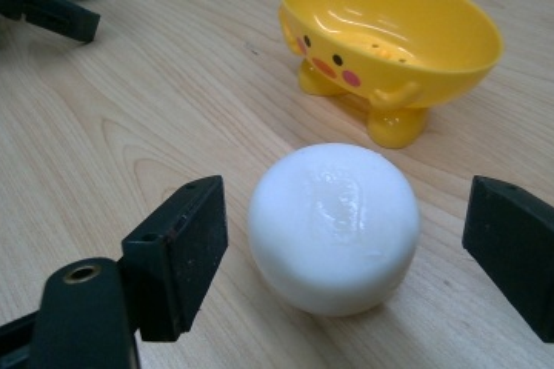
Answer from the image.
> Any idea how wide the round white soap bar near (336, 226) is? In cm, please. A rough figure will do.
Approximately 6cm.
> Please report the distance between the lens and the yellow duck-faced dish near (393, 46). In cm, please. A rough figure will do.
Approximately 20cm.
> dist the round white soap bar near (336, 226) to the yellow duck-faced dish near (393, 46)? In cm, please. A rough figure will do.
Approximately 13cm.
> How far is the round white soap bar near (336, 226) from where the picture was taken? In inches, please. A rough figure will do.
Approximately 5in.
